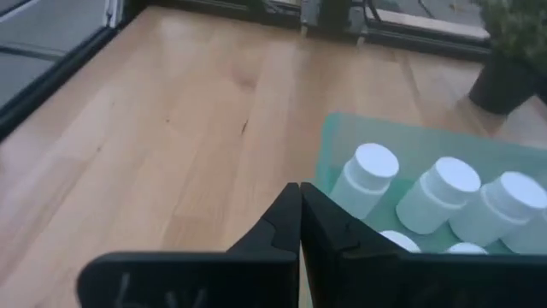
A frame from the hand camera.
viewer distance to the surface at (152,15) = 48.8 cm.
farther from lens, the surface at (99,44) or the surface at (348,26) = The surface at (348,26).
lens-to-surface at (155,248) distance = 22.1 cm.
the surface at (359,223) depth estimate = 7.3 cm.
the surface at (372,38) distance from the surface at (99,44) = 46.1 cm.
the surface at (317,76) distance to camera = 42.6 cm.
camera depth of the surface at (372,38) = 52.5 cm.
